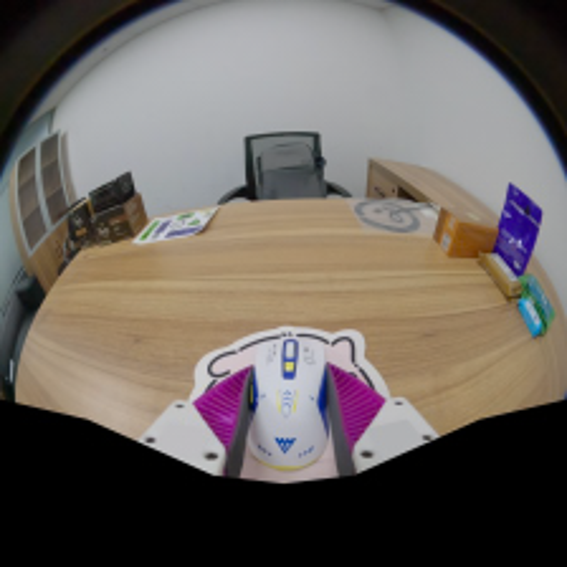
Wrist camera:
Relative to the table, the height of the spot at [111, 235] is 2.4 cm.
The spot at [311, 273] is 0.0 cm above the table.
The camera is 20.0 cm above the table.
